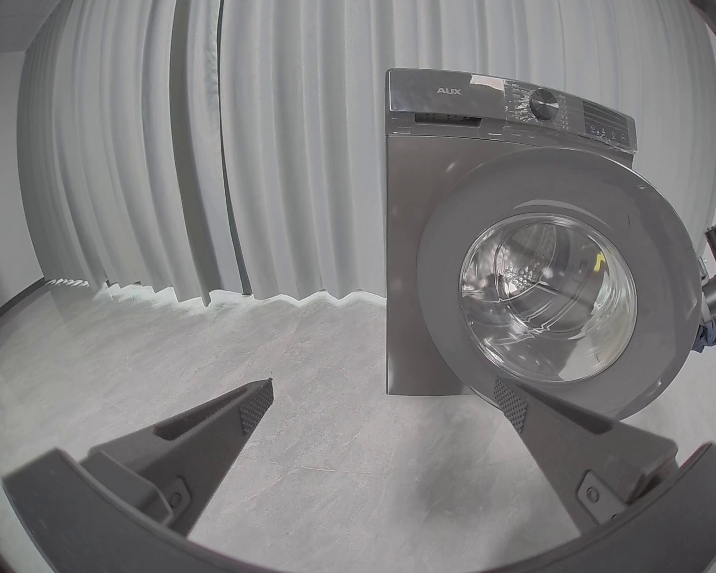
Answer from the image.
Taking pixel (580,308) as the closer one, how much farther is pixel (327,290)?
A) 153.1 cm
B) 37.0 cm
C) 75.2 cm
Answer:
C) 75.2 cm
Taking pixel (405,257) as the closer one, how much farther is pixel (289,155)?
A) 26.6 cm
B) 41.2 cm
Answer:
B) 41.2 cm
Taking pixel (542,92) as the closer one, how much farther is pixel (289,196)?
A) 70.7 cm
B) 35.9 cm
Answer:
A) 70.7 cm
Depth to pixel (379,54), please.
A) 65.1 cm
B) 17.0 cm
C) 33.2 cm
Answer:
A) 65.1 cm
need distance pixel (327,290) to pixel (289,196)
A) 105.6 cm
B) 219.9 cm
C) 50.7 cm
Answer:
C) 50.7 cm
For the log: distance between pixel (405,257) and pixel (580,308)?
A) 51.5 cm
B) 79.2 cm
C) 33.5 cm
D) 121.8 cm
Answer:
A) 51.5 cm
